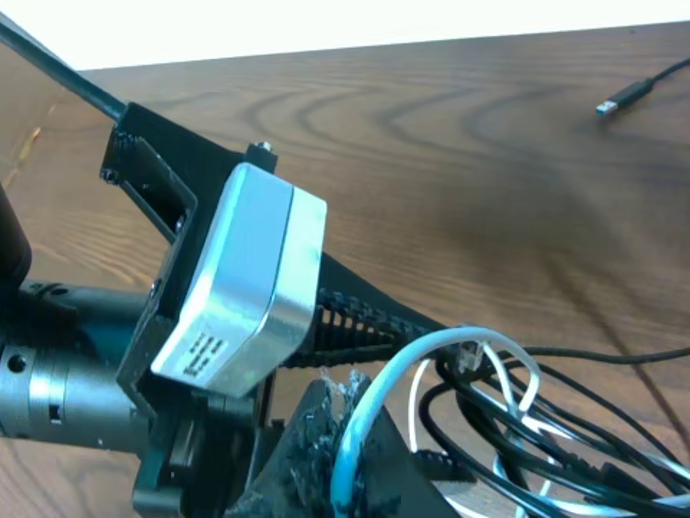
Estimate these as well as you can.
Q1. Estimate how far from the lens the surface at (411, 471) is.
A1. roughly 6.3 cm

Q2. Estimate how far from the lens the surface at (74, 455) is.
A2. roughly 51.2 cm

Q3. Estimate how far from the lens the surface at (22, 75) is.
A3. roughly 81.3 cm

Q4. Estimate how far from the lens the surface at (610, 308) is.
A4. roughly 34.1 cm

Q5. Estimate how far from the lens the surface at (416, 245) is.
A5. roughly 42.5 cm

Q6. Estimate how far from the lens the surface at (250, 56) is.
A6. roughly 64.3 cm

